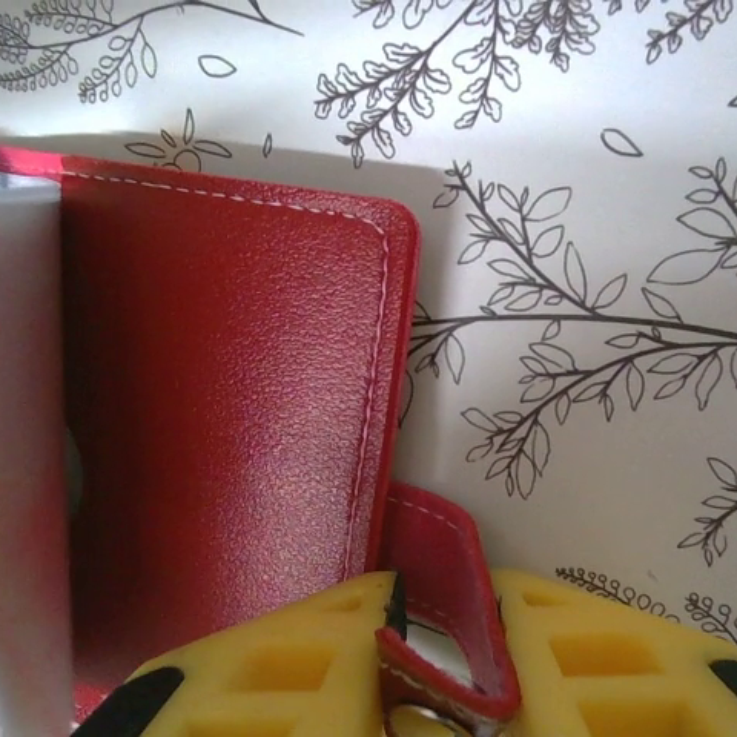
Question: Quick one: lateral offset from the jaws to the red card holder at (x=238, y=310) (cm)? Digits only. Use signs: + is right.
Answer: -3.0

Question: Measured only along the gripper's pointing direction, how far away from the fingertips is the red card holder (cm)? Digits only.
Answer: 1.5

